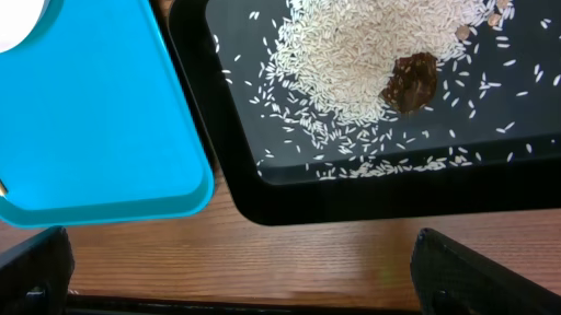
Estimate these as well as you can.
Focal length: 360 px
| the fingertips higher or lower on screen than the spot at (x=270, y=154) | Lower |
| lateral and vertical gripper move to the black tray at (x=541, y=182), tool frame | Right by 7.9 inches, down by 2.6 inches |
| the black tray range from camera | 9.2 inches |
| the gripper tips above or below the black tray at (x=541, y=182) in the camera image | Below |
